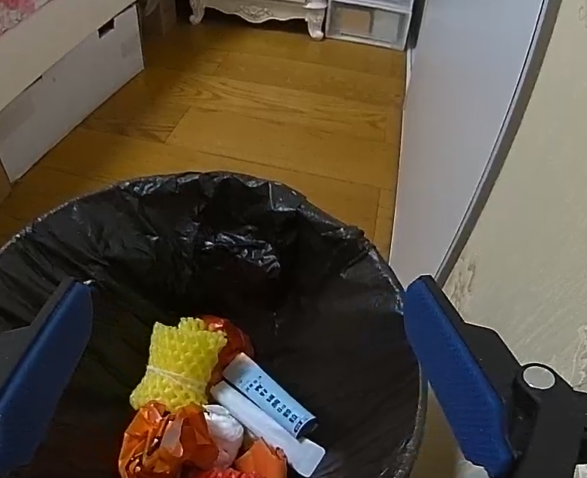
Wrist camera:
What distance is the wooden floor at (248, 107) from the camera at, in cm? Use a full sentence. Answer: From where the picture was taken, the wooden floor at (248, 107) is about 132.1cm away.
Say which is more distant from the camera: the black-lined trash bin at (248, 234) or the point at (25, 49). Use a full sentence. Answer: Of the two, the black-lined trash bin at (248, 234) and the point at (25, 49), the farther is the point at (25, 49).
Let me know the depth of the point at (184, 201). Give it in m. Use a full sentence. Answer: The distance from the camera to the point at (184, 201) is 0.317m.
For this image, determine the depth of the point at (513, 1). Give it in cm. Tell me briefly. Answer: The point at (513, 1) lies at roughly 33.6cm from the camera.
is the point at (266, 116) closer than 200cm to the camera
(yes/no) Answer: Yes
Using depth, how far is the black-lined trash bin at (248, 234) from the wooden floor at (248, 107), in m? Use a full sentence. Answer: Measured point to point, the black-lined trash bin at (248, 234) and the wooden floor at (248, 107) are 1.067m apart.
